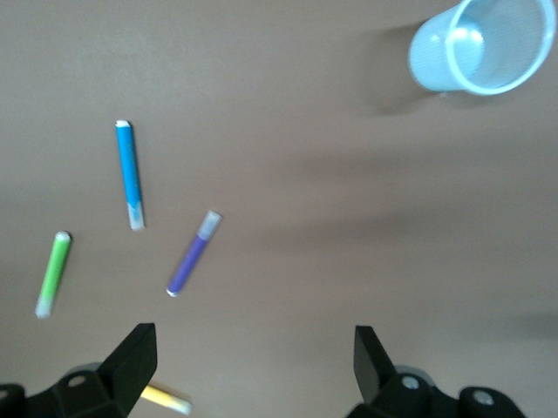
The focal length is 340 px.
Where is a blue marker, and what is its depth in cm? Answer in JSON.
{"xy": [125, 137], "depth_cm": 39.2}
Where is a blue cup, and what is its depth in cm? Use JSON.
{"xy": [481, 47], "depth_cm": 36.8}
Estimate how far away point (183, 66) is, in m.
0.378
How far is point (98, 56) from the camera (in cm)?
37.4
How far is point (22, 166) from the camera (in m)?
0.411
